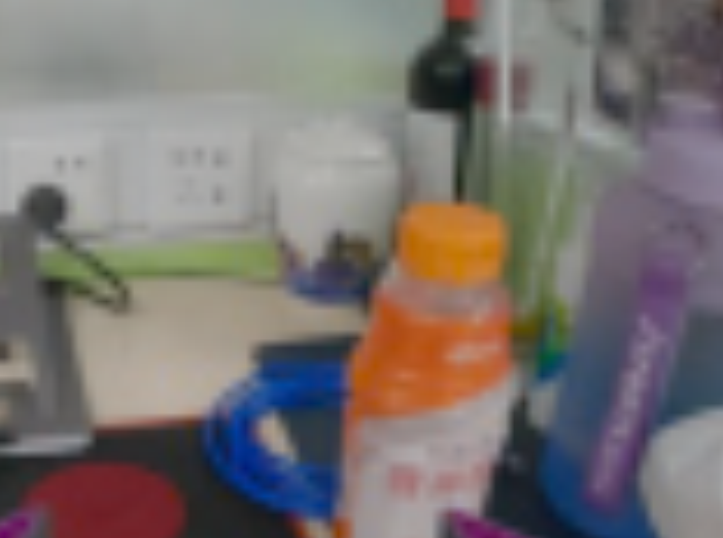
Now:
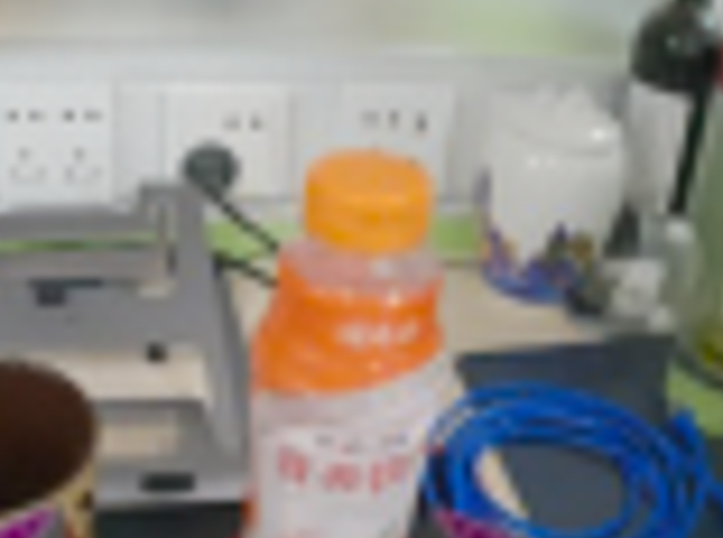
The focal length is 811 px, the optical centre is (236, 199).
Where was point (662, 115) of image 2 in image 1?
[435, 133]
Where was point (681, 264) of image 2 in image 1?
hidden
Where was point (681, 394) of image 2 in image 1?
hidden
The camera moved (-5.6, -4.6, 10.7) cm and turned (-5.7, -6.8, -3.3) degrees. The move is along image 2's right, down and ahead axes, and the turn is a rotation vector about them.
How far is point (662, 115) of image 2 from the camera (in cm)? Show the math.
In image 1: (435, 133)
Lens distortion: too large to triangulate
Depth ~ 49.8 cm
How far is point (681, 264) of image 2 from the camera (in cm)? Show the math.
In image 1: hidden, so can't triangulate
Depth ~ 45.9 cm
